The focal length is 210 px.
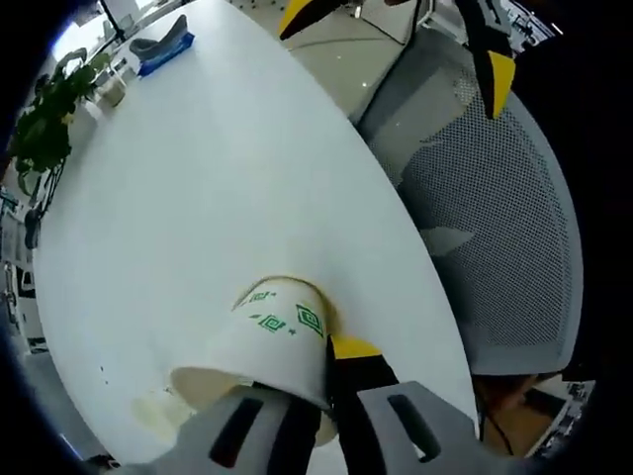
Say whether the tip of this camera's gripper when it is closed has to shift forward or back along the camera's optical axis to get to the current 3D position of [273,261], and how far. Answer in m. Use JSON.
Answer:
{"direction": "forward", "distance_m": 0.092}

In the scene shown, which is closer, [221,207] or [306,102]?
[221,207]

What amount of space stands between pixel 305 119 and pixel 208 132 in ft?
0.46

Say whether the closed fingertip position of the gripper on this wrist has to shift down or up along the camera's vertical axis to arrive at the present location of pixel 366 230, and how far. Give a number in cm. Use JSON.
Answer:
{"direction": "up", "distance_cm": 5.8}

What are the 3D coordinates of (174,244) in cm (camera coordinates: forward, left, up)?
(21.0, 18.0, -1.0)

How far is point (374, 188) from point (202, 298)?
23.8 cm

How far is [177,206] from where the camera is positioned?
218mm

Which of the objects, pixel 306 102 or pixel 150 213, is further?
pixel 306 102

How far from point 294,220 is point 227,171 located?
10.5 cm

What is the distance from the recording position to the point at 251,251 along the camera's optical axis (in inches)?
8.51

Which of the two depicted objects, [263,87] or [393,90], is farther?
[263,87]

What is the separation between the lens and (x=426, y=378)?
0.20 metres

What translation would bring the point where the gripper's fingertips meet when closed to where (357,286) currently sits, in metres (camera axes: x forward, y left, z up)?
(0.094, -0.041, -0.003)

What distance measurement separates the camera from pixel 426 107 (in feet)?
0.59

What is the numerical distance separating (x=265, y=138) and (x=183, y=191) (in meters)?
0.13

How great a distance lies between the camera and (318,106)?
0.839 feet

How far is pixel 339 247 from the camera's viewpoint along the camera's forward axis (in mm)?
224

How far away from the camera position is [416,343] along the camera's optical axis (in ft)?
0.69

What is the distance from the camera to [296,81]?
0.866 ft

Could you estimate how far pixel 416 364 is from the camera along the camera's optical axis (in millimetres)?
206

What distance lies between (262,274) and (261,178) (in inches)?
4.31

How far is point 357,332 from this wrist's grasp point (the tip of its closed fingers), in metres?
0.11

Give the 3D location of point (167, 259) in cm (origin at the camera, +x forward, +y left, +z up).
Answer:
(20.6, 19.0, -2.9)

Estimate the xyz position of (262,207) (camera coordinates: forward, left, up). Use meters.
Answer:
(0.225, 0.066, 0.032)

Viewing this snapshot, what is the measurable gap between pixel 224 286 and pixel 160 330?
0.397 feet
